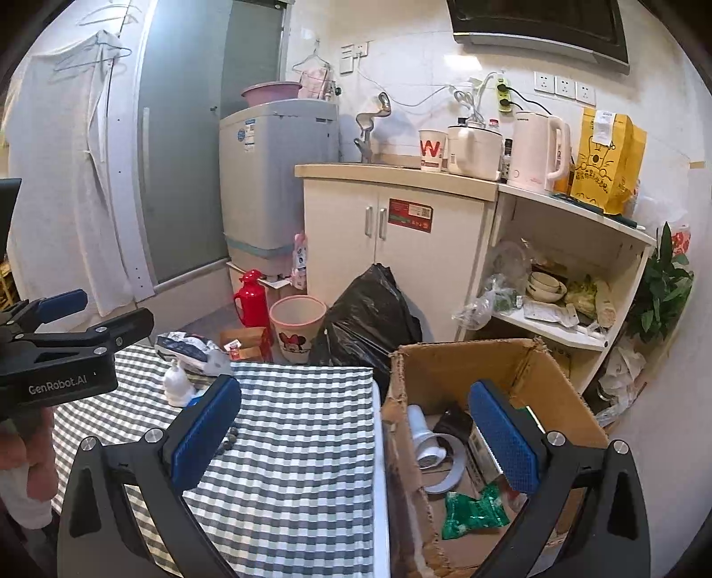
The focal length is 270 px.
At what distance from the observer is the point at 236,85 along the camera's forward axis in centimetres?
107.3

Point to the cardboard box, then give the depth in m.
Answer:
(444, 369), 0.354 m

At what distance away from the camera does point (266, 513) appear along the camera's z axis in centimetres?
21.9

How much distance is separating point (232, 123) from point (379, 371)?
1.186 metres

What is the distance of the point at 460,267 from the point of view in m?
0.742

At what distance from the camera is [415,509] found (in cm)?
18.1

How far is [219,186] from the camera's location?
124.9 centimetres

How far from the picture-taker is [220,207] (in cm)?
129.9

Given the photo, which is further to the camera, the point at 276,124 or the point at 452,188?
the point at 276,124

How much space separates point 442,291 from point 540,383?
0.508 m

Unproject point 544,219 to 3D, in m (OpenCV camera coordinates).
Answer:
(0.719, -0.300, 0.840)

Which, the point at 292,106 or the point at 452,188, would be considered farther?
the point at 292,106

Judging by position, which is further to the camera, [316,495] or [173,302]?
[173,302]

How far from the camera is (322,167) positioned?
2.925 feet

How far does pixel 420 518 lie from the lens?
0.167 m

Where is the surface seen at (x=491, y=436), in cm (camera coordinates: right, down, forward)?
(5.1, 5.2, 8.5)

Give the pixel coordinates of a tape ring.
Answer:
(449, 471)

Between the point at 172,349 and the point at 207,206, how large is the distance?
1178 mm

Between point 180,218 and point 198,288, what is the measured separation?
0.407 meters

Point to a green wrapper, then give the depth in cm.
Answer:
[474, 511], 23.0 cm
